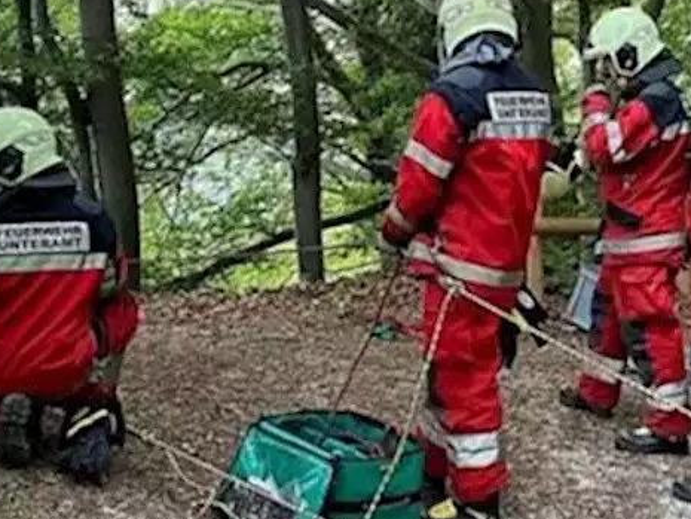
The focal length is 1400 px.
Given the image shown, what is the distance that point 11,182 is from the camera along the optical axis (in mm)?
5073

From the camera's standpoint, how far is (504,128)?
479cm

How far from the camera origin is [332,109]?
554 inches

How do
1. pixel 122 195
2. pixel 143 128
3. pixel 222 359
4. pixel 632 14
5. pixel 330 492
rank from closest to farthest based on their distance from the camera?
pixel 330 492
pixel 632 14
pixel 222 359
pixel 122 195
pixel 143 128

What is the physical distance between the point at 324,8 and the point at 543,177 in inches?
307

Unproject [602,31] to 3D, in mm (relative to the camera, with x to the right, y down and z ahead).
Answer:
(1076, -953, 5775)

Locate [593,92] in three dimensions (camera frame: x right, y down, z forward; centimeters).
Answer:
(118, -79, 658)

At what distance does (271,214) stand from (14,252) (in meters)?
11.5

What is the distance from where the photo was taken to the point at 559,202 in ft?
31.5

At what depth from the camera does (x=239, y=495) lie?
4.90m

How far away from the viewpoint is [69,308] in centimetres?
518

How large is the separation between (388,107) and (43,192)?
852 centimetres

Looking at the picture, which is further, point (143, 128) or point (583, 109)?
point (143, 128)

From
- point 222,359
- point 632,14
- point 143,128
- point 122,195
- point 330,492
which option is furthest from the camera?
point 143,128

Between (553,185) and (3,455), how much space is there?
2544mm

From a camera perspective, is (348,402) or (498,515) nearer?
(498,515)

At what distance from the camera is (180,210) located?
1580cm

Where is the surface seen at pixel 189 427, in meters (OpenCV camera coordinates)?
(-0.64, 0.70, 6.07)

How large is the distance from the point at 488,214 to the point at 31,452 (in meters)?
1.86

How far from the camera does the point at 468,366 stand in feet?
16.1

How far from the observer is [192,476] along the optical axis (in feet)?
17.8

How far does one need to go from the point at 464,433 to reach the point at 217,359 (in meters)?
2.77

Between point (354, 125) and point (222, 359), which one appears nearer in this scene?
point (222, 359)
